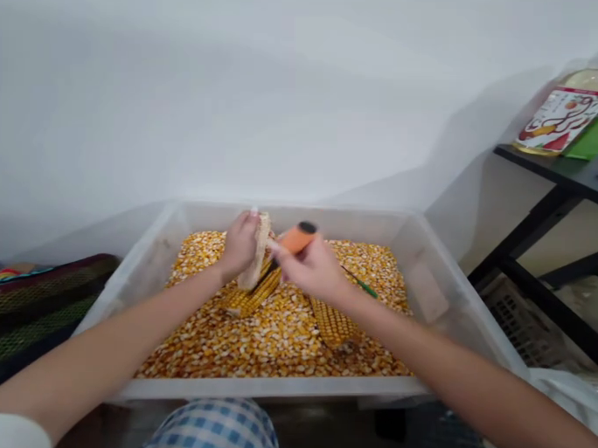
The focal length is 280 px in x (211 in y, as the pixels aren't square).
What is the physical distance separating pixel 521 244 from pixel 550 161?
0.667 ft

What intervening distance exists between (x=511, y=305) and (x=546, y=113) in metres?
0.766

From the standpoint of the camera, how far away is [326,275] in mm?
313

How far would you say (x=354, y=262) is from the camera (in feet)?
1.947

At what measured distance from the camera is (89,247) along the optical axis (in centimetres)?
64.4

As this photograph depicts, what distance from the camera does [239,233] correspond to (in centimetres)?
40.5

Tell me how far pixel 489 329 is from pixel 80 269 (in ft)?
2.447

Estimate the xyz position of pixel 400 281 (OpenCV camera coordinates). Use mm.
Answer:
(211, 155, 585)

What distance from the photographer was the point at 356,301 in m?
0.308

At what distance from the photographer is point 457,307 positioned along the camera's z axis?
419mm

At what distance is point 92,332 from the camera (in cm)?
26.5

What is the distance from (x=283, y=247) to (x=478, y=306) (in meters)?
0.294

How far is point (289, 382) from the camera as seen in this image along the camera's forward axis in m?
0.302

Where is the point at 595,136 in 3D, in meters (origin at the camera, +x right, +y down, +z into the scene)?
(0.457, -0.180, 0.400)

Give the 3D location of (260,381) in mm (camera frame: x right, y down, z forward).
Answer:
(-38, 207, 300)

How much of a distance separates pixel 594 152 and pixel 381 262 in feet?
1.435

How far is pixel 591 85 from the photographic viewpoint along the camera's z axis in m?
0.351

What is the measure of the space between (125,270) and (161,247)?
91mm
